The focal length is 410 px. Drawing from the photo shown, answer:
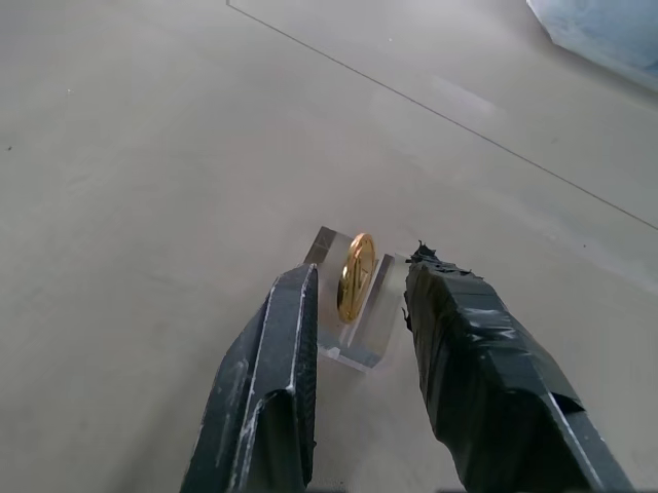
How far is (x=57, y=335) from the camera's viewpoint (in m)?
0.106

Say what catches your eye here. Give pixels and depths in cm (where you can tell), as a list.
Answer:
- small clear holder (350, 328)
- gold coin (356, 275): 11.7 cm

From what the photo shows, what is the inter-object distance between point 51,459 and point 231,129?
0.114m

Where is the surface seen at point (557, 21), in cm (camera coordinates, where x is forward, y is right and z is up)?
(20.6, 12.2, 11.7)

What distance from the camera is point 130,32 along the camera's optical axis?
16.9 cm

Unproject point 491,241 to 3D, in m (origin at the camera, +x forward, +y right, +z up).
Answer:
(0.146, 0.062, 0.002)

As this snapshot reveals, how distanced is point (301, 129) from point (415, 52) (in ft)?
0.270

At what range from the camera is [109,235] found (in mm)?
123

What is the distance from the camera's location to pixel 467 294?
7.5 centimetres

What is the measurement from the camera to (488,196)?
0.158 meters

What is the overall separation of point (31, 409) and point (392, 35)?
20.7 centimetres

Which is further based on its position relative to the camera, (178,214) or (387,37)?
(387,37)

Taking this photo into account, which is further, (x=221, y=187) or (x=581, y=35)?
(x=581, y=35)

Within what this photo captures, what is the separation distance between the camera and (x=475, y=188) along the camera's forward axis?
0.159 metres

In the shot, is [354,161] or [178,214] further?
[354,161]

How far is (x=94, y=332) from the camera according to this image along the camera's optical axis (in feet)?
0.355

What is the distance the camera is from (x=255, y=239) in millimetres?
131

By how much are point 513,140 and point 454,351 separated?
0.465 feet
